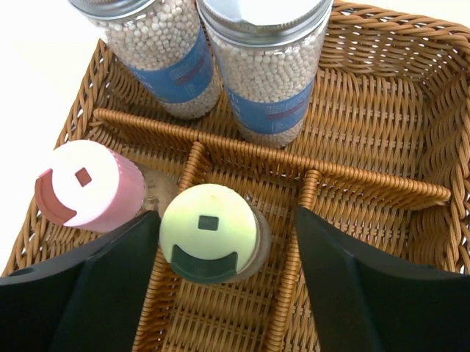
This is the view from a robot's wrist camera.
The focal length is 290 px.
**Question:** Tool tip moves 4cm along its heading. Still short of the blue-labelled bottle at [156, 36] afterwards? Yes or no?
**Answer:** yes

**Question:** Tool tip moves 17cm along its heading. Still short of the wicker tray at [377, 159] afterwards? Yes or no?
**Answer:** no

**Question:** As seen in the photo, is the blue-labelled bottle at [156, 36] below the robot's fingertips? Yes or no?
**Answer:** no

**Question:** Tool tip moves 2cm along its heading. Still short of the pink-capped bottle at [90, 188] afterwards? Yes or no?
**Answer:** no

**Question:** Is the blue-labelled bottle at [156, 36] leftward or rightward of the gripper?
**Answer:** left

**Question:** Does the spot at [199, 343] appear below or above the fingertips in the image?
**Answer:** below

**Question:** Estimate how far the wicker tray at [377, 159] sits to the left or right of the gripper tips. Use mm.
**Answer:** 125mm to the right

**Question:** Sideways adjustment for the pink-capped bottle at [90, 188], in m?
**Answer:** 0.069m to the left

